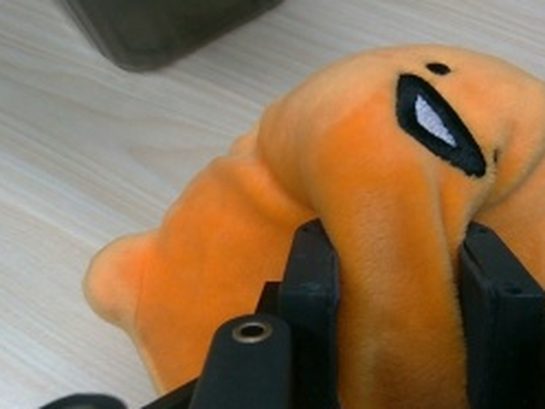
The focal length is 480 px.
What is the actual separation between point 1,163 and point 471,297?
25.9 centimetres

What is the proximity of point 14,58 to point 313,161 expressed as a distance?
0.896ft

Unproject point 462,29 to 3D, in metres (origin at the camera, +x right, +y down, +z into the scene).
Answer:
(0.118, -0.109, 0.286)

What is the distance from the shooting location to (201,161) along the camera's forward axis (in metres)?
0.257

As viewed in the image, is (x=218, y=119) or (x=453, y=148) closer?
(x=453, y=148)

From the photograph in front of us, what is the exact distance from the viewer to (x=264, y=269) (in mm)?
112

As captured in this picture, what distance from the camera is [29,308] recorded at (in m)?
0.227

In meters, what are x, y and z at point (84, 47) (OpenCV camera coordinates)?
(-0.109, -0.093, 0.307)

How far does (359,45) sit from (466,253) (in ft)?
0.752

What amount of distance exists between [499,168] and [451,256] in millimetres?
26

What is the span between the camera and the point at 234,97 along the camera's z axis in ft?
0.904

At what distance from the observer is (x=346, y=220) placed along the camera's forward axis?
0.088 metres

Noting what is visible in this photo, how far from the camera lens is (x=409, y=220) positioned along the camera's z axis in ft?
0.277

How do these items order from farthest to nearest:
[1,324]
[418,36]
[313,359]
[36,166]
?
[418,36] > [36,166] > [1,324] > [313,359]

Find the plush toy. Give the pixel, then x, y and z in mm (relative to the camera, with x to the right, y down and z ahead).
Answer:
(434, 115), at (32, -18, 92)

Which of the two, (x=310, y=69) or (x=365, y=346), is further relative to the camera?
(x=310, y=69)

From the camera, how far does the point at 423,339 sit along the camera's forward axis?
3.25 inches

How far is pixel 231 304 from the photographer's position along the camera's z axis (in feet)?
0.377
